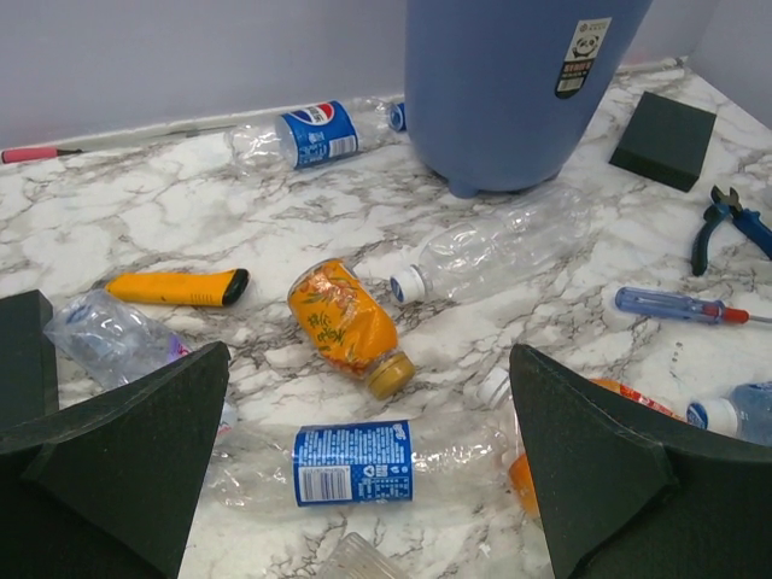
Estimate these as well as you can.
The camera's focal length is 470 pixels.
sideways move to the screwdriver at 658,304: right by 26.2 cm
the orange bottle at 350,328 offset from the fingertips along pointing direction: 13.8 cm
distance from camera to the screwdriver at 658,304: 44.6 cm
